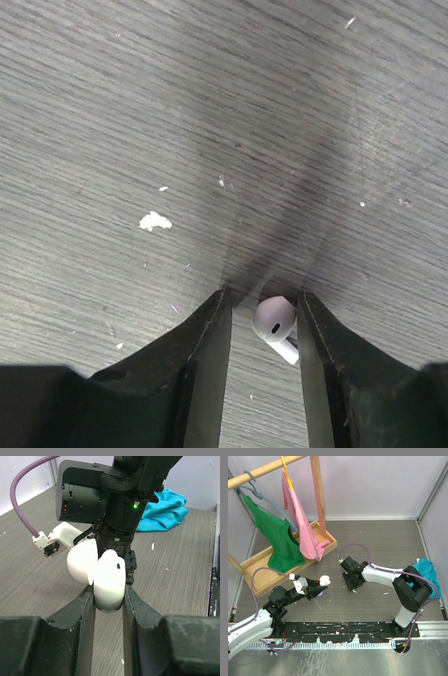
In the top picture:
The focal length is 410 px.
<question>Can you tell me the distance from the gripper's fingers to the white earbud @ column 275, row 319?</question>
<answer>8 mm.</answer>
